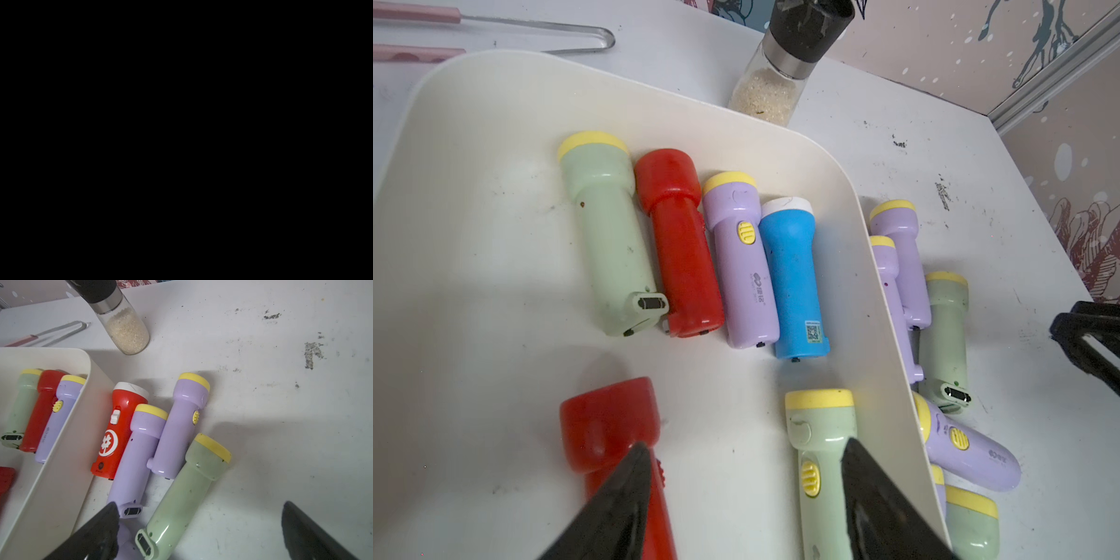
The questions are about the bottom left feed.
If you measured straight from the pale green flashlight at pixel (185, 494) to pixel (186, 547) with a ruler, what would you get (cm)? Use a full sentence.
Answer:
In the real scene, the pale green flashlight at pixel (185, 494) and pixel (186, 547) are separated by 6 cm, point to point.
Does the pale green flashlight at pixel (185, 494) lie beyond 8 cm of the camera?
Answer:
yes
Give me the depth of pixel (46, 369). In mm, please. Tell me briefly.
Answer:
Pixel (46, 369) has a depth from the camera of 302 mm.
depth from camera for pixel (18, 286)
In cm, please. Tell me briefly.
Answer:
The distance between the lens and pixel (18, 286) is 51 cm.
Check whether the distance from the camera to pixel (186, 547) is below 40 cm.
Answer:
yes
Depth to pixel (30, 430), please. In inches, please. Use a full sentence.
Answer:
The estimated depth of pixel (30, 430) from the camera is 10 in.
